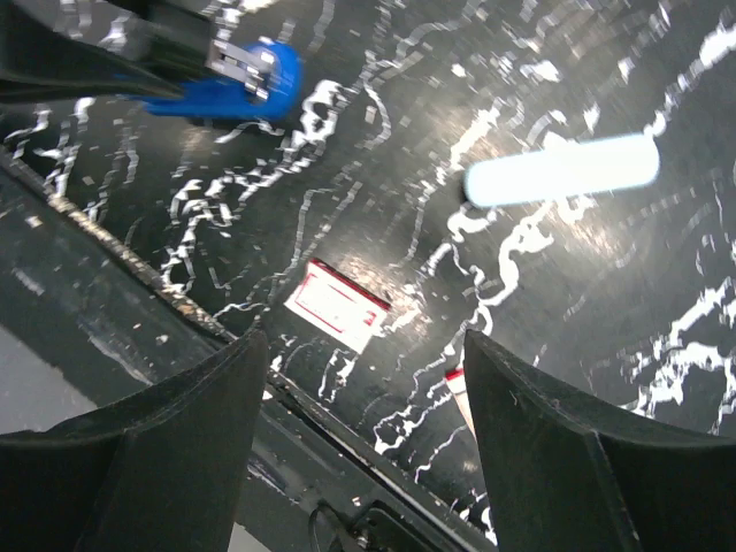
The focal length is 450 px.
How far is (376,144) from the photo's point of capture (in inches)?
12.40

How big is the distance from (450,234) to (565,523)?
256mm

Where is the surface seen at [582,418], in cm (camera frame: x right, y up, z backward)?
(3.7, -2.4, -7.7)

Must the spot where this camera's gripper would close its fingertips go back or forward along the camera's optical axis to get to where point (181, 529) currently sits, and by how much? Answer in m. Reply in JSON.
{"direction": "back", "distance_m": 0.068}

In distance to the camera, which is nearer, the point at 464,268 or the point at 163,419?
the point at 163,419

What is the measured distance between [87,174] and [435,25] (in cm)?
28.8

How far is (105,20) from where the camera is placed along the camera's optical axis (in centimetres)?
33.2

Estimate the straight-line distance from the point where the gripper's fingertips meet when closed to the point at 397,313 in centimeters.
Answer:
18.6

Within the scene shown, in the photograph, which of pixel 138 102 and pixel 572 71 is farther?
pixel 138 102

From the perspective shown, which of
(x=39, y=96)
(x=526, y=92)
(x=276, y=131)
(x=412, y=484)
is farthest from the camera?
(x=412, y=484)

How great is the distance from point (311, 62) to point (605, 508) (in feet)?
1.050

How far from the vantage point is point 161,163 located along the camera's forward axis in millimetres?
345

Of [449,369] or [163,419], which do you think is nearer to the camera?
[163,419]

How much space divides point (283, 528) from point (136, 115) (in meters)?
0.358

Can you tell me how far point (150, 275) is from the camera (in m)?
0.367

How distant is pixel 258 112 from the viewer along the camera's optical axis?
0.229 metres

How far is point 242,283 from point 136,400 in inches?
10.65

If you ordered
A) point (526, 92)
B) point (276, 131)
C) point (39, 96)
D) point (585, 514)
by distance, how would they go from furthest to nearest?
point (276, 131) → point (526, 92) → point (39, 96) → point (585, 514)

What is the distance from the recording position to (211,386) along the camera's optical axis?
0.314ft

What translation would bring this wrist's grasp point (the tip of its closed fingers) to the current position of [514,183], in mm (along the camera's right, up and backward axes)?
(87, 77, -115)

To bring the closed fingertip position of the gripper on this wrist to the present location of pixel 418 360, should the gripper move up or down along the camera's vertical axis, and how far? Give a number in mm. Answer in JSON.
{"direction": "down", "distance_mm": 40}

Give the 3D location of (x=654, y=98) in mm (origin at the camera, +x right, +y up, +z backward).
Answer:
(180, 115, -280)

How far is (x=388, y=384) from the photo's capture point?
345mm

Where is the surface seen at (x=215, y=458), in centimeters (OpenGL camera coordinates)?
(-3.4, -3.9, -9.9)

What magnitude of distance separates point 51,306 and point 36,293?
0.68 inches

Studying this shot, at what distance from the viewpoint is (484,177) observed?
0.883 ft

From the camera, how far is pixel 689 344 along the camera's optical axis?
302 mm
